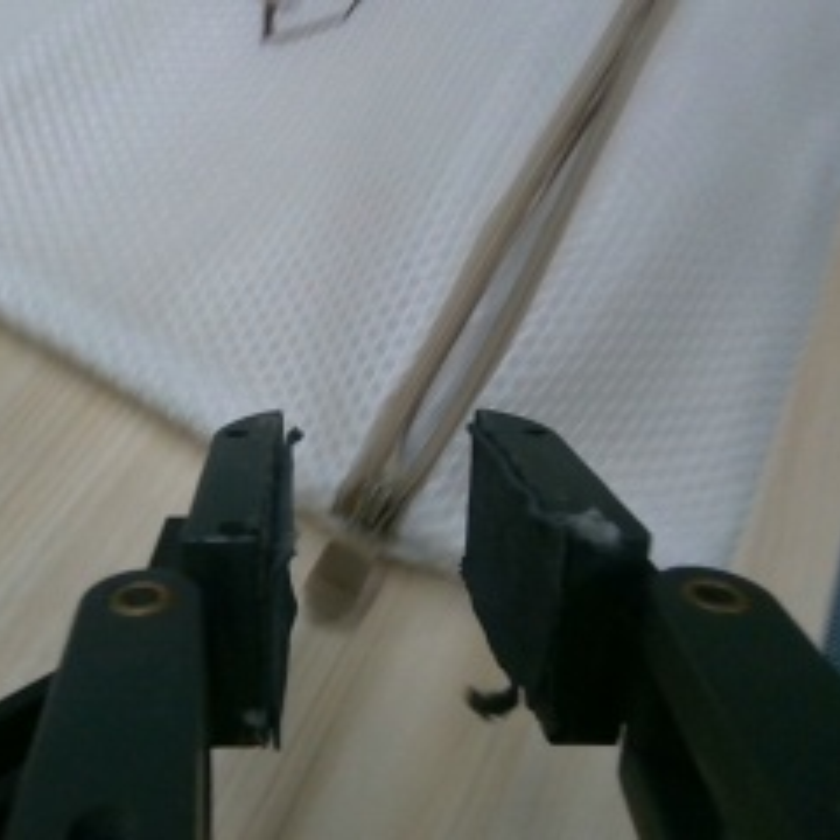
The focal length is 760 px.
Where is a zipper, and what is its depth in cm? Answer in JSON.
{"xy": [425, 411], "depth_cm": 16.1}
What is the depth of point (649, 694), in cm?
7.1
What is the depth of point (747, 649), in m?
0.06
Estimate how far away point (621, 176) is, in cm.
19.5
